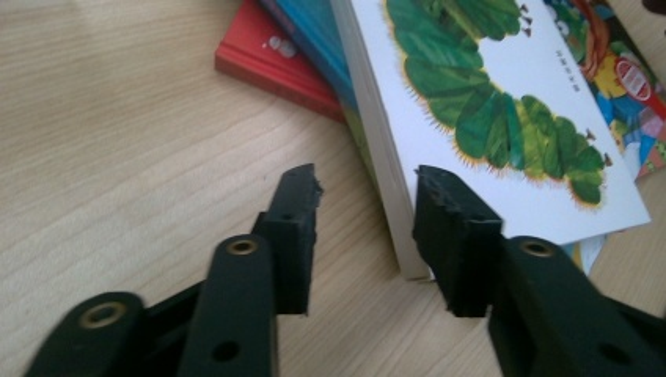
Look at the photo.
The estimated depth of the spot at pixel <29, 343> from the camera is 10 cm.
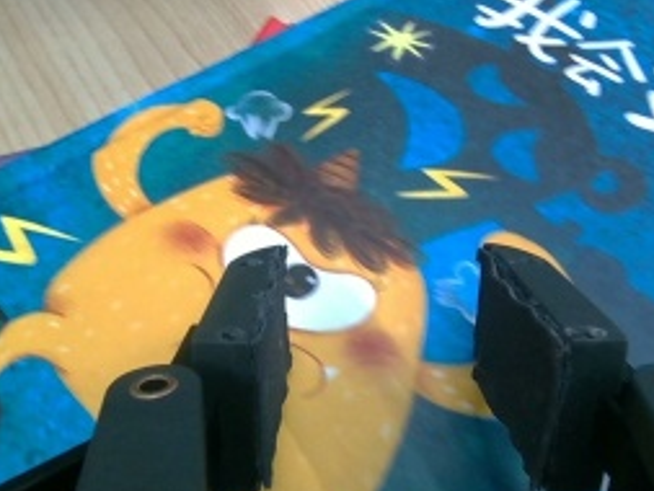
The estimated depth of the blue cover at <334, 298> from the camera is 12 cm.
